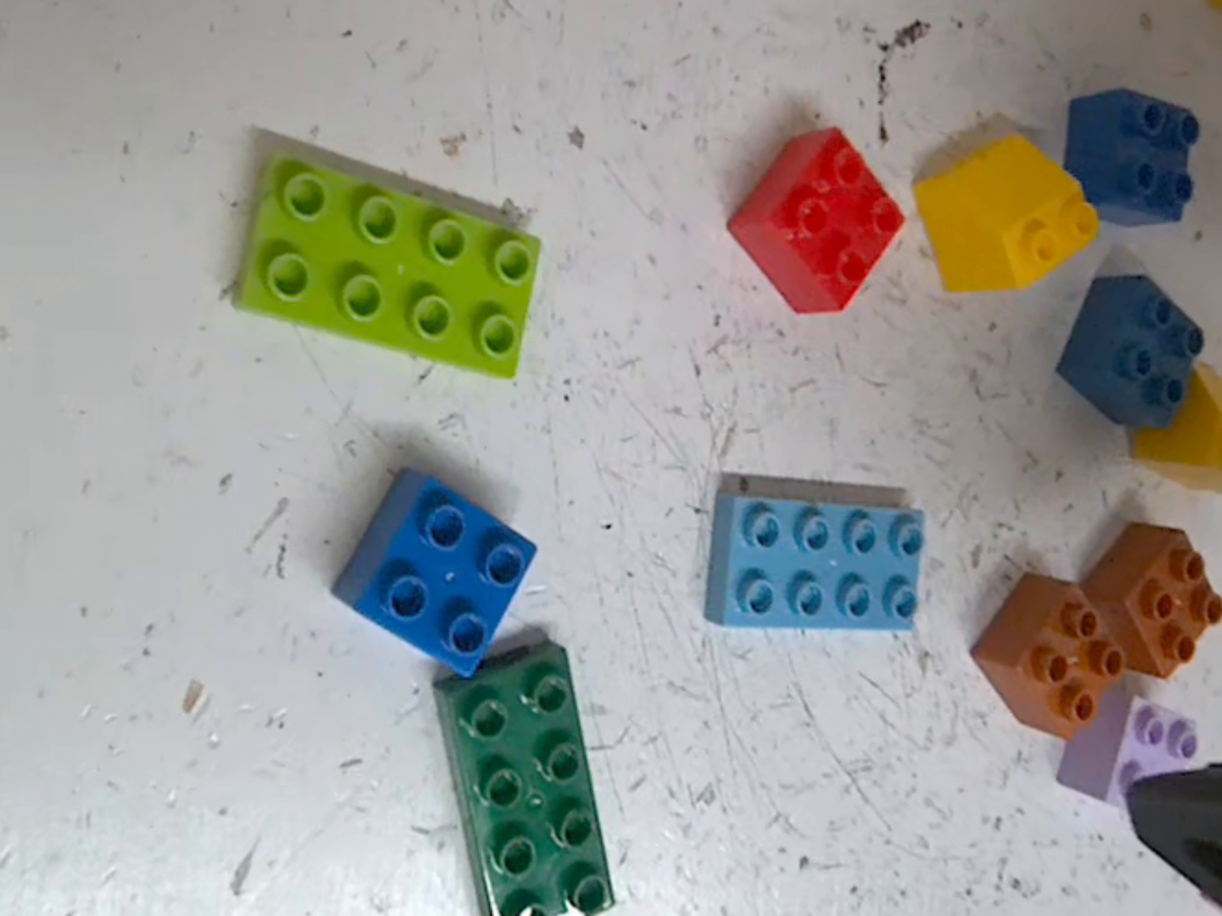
[INFO] width (the blue square lego brick at pixel [437, 564]): 35 millimeters
[INFO] depth to the blue square lego brick at pixel [437, 564]: 268 millimeters
